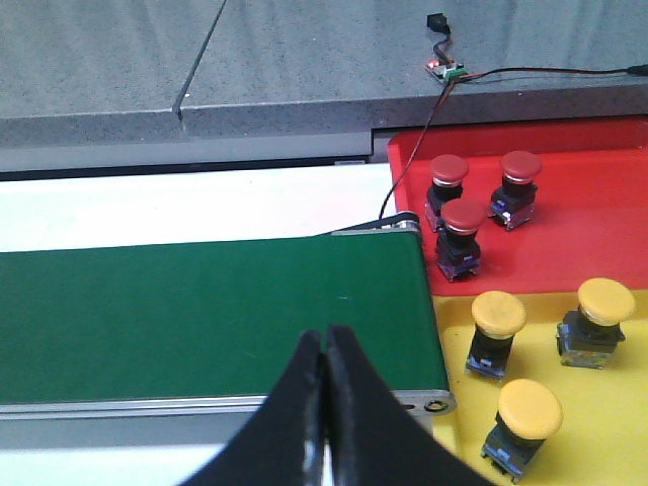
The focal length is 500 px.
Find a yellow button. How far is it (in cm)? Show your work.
Pixel: (530, 407)
Endpoints: (530, 380), (530, 438)
Span in the image = 438 − 380 = 58 px
Real span ≈ 3.6 cm
Depth = focal length × real span ÷ span in the image = 500 × 3.6 ÷ 58 = 31.0 cm
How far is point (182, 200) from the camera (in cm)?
60.3
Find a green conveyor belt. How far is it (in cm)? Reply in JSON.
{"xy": [189, 319], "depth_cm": 38.7}
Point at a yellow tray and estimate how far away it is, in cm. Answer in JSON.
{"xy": [599, 446], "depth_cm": 36.2}
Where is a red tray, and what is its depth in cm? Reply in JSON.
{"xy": [585, 232], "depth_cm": 51.1}
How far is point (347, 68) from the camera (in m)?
0.609
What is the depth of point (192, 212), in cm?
58.7
